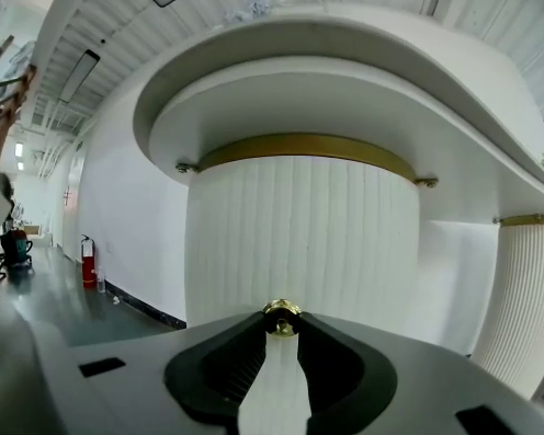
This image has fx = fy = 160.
I want to know how far the white ribbed round pedestal at (x=305, y=240) is from the camera.
approximately 12.1 cm
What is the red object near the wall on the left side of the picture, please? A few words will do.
A fire extinguisher
How far from the camera would you say the spot at (x=295, y=285) is?
approximately 11.8 cm
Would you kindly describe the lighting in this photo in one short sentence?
The scene is brightly lit, with pale walls and surfaces clearly visible.
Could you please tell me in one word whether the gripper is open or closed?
Closed
